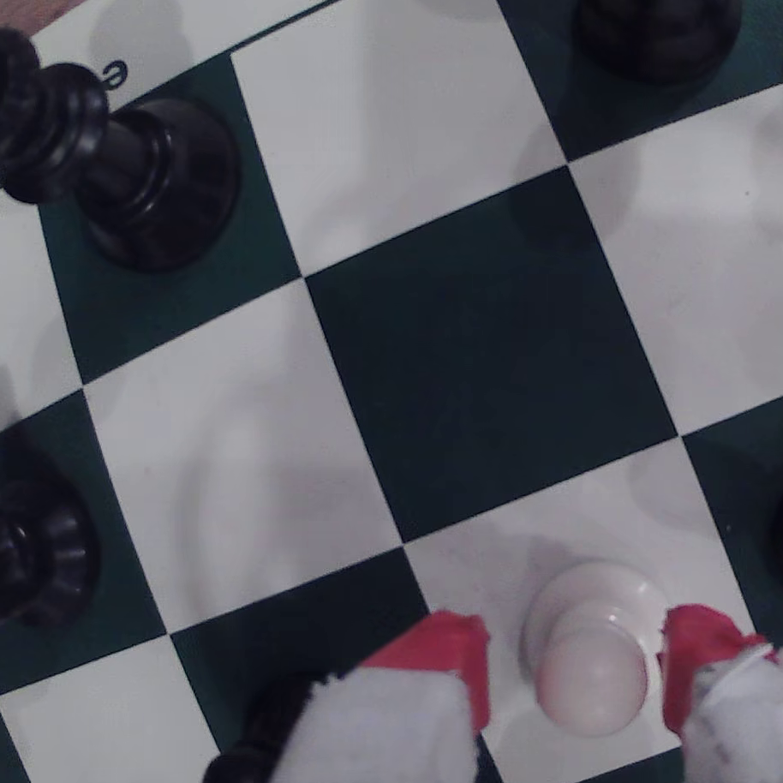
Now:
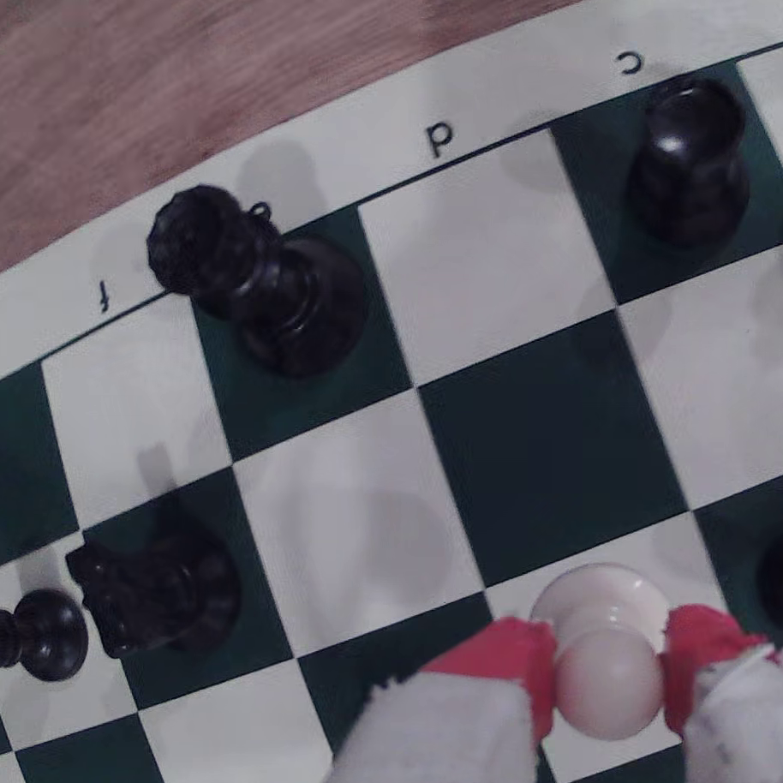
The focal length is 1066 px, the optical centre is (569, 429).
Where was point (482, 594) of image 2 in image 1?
[401, 550]
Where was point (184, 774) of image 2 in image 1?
[50, 770]
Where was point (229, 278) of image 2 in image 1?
[18, 146]
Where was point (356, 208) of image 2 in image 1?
[229, 57]
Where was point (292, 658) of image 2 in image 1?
[165, 634]
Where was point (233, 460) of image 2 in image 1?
[84, 382]
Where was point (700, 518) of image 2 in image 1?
[693, 447]
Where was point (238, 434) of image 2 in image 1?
[89, 349]
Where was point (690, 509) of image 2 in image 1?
[680, 434]
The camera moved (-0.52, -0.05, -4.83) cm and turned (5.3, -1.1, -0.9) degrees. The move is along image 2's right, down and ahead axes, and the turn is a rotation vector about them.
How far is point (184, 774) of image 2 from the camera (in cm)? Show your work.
In image 1: (50, 770)
Lens distortion: too large to triangulate
Depth ≈ 18.2 cm
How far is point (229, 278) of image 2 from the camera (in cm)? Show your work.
In image 1: (18, 146)
Lens distortion: too large to triangulate
Depth ≈ 14.0 cm
